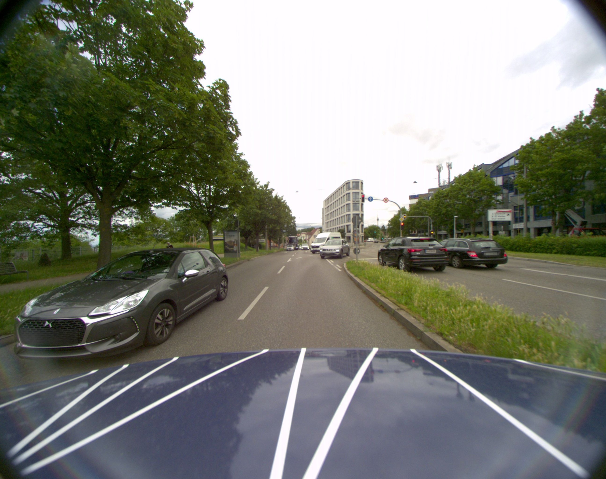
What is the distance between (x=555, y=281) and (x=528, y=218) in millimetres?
35519

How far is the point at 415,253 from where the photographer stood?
28.4 ft

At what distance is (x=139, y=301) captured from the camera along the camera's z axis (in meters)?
3.09

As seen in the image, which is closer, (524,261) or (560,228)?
(524,261)

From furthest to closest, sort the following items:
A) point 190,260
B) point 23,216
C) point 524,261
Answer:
1. point 524,261
2. point 23,216
3. point 190,260

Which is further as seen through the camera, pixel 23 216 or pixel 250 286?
pixel 23 216

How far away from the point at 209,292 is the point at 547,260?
57.9ft

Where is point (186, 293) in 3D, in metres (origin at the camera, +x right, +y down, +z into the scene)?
(-2.24, 0.99, 4.04)

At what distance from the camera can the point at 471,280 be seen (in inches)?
313

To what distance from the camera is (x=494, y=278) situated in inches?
320

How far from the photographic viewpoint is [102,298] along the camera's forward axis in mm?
3083

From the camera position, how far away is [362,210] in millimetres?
68386

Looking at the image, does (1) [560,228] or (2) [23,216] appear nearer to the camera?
(2) [23,216]

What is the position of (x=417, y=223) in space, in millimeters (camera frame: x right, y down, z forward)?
(35453, -5698, 66405)

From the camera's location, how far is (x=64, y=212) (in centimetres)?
1125

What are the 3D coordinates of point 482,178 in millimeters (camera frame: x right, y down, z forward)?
(30384, -10693, 36194)

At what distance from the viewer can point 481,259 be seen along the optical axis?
919cm

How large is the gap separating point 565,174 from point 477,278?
78.8 feet

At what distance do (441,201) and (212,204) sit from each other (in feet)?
175

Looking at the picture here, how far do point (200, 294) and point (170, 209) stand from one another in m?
12.3

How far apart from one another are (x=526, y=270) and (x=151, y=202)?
16.4 metres

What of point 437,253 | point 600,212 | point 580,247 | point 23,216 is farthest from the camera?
point 600,212

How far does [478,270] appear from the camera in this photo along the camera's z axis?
10.2m
